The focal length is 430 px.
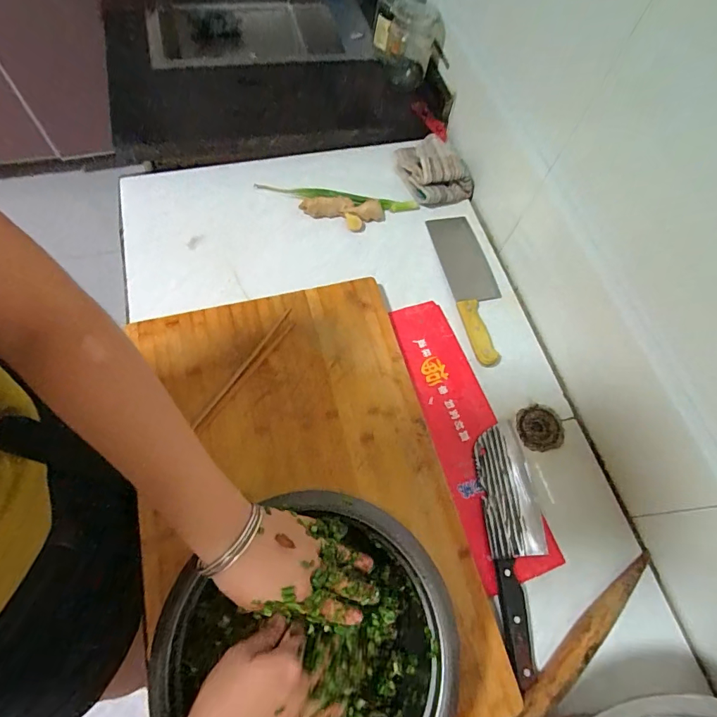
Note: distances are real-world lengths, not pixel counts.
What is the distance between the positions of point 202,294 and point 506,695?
2.121ft

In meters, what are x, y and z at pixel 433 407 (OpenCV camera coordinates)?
(0.108, 0.071, 0.620)

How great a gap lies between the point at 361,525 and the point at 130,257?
1.849ft

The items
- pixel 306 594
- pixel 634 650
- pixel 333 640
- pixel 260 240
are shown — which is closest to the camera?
pixel 306 594

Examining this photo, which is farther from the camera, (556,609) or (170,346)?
(170,346)

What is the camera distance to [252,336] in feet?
2.022

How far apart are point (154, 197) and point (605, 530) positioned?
86.4cm

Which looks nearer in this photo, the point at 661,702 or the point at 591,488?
the point at 661,702

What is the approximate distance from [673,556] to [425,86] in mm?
877

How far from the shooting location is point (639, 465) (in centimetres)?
55.3

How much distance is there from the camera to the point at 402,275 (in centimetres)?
69.7

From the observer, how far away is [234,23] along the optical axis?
115.7 cm

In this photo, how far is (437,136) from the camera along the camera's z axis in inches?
32.74

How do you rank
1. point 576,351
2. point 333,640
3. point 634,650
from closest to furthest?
point 333,640 < point 634,650 < point 576,351

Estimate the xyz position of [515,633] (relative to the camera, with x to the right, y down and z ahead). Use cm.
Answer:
(17.9, 31.3, 48.9)

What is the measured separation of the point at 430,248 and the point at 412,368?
23.0cm

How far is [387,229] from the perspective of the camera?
29.68 inches

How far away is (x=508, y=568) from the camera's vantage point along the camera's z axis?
0.516 meters

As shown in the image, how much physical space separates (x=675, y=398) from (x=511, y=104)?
51.6 centimetres

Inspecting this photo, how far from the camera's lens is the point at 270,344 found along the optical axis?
61.1cm

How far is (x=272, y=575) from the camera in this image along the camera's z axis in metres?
0.330

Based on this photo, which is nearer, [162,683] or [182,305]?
[162,683]

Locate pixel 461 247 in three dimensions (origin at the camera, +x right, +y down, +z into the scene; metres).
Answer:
(0.180, -0.193, 0.749)
